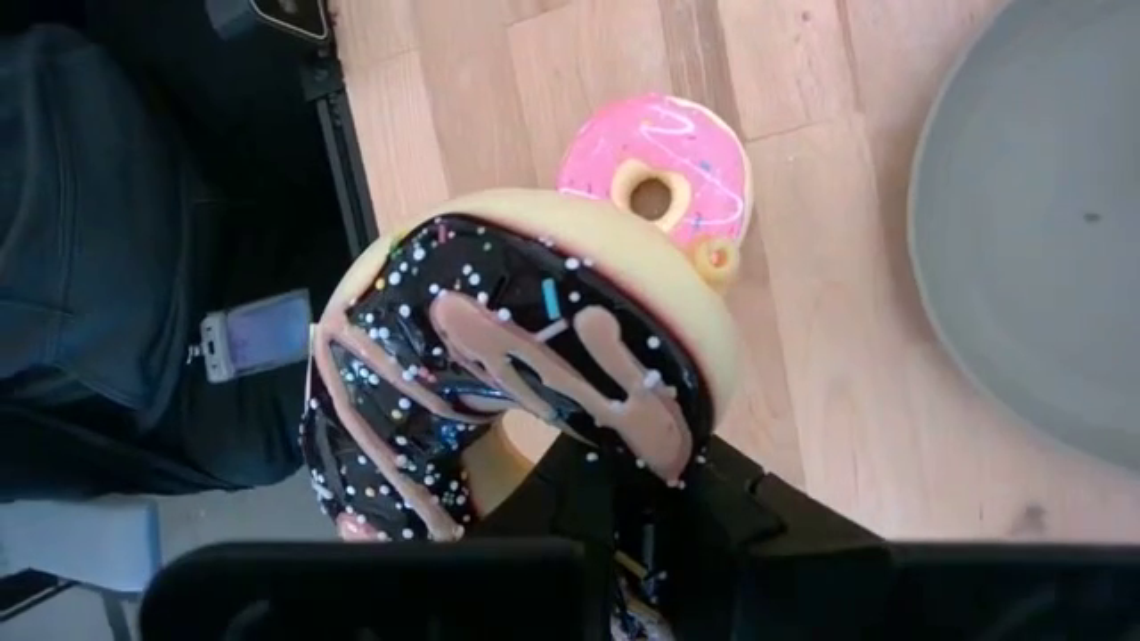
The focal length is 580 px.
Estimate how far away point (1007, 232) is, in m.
0.22
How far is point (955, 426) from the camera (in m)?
0.24
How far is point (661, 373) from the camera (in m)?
0.08
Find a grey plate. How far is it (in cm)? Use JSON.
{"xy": [1026, 166], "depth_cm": 21.7}
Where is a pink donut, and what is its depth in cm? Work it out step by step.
Pixel: (654, 136)
Edges: (582, 126), (751, 203)
Span in pixels = √((751 − 582)² + (203 − 126)²) = 186 px
Physical span ≈ 8.1 cm
Depth = focal length × physical span / span in pixels = 580 × 8.1 / 186 = 25.3 cm
